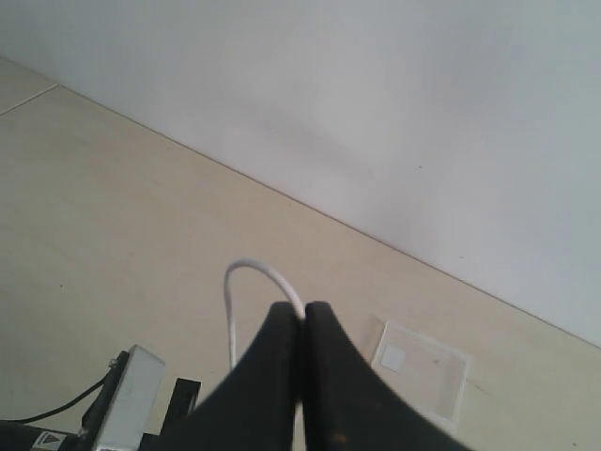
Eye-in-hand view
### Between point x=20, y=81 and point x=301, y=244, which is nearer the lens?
Point x=301, y=244 is closer to the camera.

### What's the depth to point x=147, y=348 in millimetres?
591 mm or so.

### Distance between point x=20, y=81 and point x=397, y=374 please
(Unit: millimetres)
The distance is about 951 mm.

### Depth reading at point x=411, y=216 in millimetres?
The camera is 657 mm from point x=411, y=216.

